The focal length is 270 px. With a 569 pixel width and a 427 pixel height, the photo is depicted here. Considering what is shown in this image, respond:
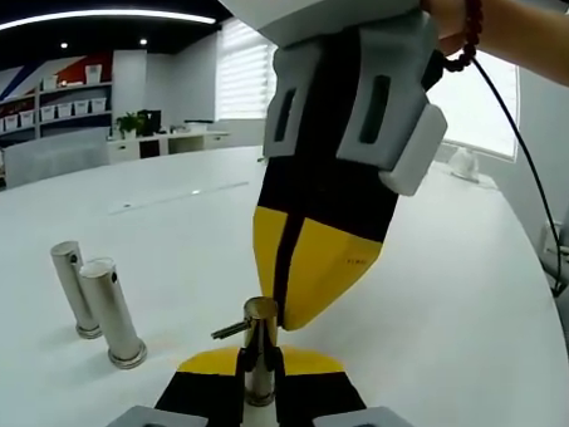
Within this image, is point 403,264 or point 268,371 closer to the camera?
point 268,371

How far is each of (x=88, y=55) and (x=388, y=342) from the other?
5.807 meters

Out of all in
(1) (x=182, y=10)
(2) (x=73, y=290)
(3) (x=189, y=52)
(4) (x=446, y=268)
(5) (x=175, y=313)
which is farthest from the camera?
(3) (x=189, y=52)

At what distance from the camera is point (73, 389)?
86 mm

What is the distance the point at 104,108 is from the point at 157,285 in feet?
16.965

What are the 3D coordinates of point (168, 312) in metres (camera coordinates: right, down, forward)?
(-0.082, 0.070, 0.168)

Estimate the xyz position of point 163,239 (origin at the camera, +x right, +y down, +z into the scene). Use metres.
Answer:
(-0.136, 0.028, 0.277)

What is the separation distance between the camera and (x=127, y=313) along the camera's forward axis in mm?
116

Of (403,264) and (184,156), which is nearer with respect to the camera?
(403,264)

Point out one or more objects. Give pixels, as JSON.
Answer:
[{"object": "cotter pin", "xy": [231, 329]}]

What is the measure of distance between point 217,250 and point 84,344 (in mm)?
162

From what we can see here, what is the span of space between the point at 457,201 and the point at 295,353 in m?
0.654

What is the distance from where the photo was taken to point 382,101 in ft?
0.267

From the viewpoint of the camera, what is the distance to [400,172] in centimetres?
7.5

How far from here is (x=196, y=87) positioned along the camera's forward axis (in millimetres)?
4276

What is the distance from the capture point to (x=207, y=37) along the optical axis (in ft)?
12.488

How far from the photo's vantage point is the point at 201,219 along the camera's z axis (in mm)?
341

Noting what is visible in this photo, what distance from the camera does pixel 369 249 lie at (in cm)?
8.4
